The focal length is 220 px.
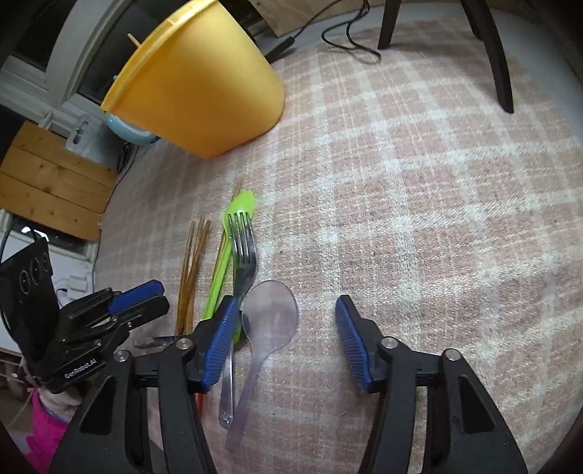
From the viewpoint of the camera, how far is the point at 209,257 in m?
0.190

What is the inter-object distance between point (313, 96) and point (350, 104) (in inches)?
1.72

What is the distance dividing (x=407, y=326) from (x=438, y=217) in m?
0.063

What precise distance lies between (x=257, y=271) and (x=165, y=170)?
254mm

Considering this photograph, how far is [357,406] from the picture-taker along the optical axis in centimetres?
9.9

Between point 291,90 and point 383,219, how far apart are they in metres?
0.174

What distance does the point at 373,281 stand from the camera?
4.63 inches

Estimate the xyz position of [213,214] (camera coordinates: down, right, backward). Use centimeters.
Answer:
(-2.6, -6.9, -20.2)

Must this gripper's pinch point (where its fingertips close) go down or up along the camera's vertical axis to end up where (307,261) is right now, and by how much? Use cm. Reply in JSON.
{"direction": "up", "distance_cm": 2.4}

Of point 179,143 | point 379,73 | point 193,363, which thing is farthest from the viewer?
point 179,143

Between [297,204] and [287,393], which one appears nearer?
[287,393]

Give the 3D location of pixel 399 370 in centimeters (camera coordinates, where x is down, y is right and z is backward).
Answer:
(4.3, 3.8, -6.0)

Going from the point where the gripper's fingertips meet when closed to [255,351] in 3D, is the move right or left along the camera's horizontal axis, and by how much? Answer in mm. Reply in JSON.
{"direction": "left", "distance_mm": 24}

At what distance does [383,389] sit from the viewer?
61 mm

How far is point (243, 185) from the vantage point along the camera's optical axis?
19.2 cm

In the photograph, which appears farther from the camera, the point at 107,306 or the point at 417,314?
the point at 107,306

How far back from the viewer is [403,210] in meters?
0.118

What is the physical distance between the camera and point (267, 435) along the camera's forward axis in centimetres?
11.8

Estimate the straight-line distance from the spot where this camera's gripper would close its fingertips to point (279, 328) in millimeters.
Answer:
22

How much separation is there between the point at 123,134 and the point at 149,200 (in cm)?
19.0

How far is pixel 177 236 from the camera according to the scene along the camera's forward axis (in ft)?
0.746

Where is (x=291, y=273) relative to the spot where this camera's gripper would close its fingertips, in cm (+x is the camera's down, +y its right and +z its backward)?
(-1.6, 0.1, -1.6)

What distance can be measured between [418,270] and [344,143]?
103mm

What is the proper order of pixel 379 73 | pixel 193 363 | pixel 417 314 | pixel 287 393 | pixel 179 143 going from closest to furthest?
pixel 193 363 < pixel 417 314 < pixel 287 393 < pixel 379 73 < pixel 179 143

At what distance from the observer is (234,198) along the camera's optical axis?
190 mm

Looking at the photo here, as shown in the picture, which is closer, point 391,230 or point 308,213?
point 391,230

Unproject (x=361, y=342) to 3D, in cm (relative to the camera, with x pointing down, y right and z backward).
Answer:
(4.0, 2.9, -8.0)
